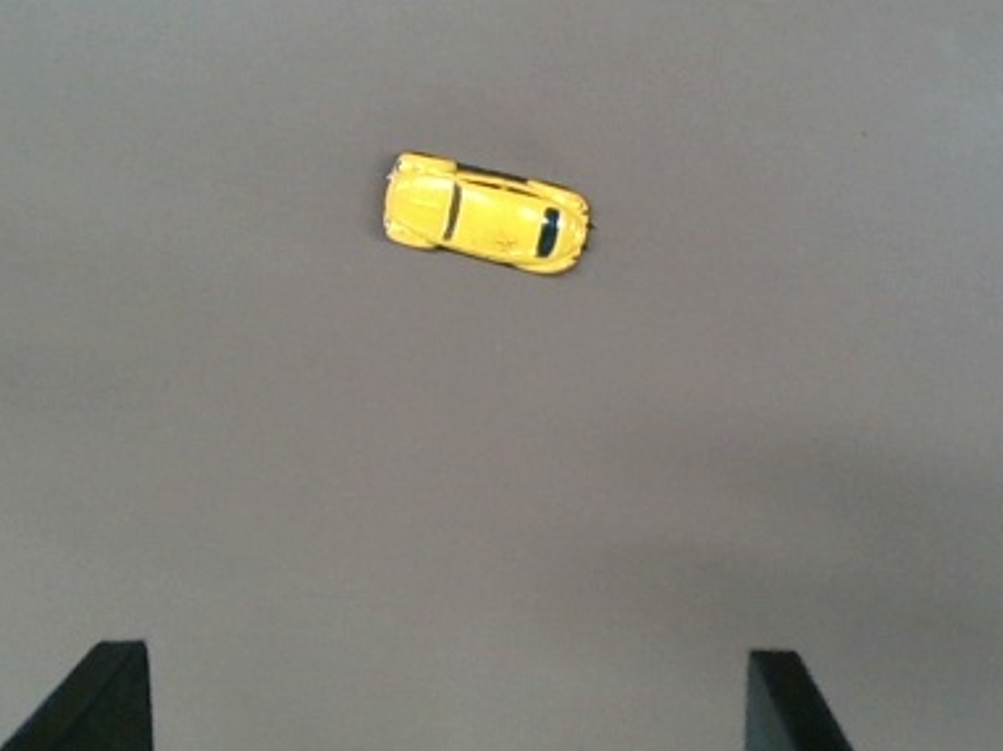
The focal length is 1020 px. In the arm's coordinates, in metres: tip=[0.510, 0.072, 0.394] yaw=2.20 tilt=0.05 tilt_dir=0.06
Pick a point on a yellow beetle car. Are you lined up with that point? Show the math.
Yellow beetle car: at (492, 216)
Spot straight below the gripper: (517, 294)
Gap right in the image: about -0.011 m
Gap up in the image: about 0.045 m
Image right, in the arm's axes = (cos(yaw), sin(yaw)) = (cos(2.20), sin(2.20)) = (-0.589, 0.808)
Image up, in the arm's axes = (-sin(yaw), cos(yaw)) = (-0.808, -0.589)
Move = gap right * image right + gap up * image up = -0.011 * (-0.589, 0.808) + 0.045 * (-0.808, -0.589) = (-0.030, -0.035) m
Target = tip + move = (0.510, 0.072) + (-0.030, -0.035) = (0.480, 0.037) m
Length of the move = sqrt((-0.030)^2 + (-0.035)^2) = 0.046 m
Lined up (within 0.02 m)? 0.046 >= 0.02, so no
